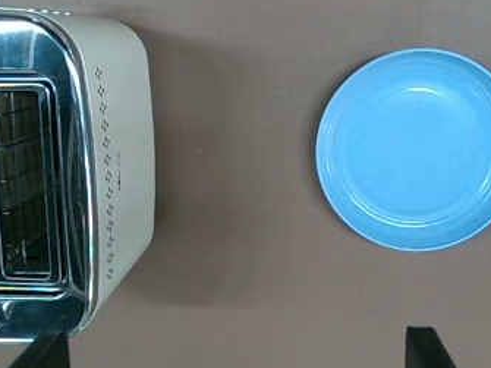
To lose sight of the toaster as quickly as possible by panning, which way should the camera go, left or right?
Answer: Right
If this photo were cropped to just its left half, would most of the blue plate at pixel <421, 132> survive the crop?
Answer: No
